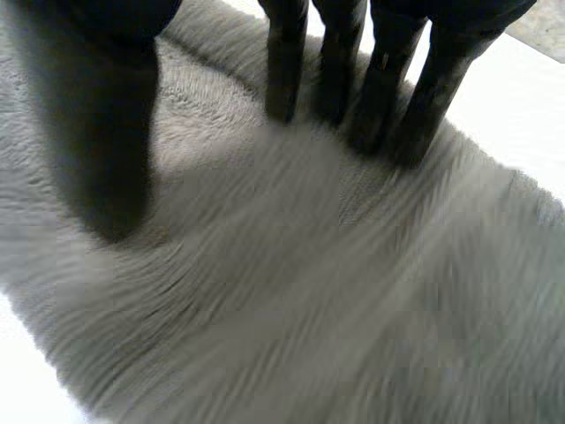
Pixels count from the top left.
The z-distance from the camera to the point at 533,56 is 0.448 metres.
